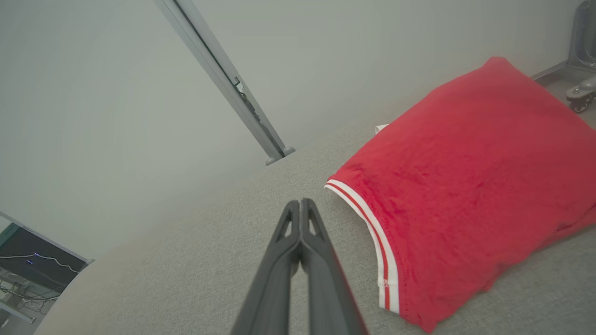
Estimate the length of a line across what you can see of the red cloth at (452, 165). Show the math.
Physical span ≈ 16.3 cm
Edges: (413, 106), (517, 262)
Span in the image = √((517 − 413)² + (262 − 106)²) = 187 px
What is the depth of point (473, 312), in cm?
15.7
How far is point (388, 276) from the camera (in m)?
0.175
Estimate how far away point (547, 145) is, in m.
0.170
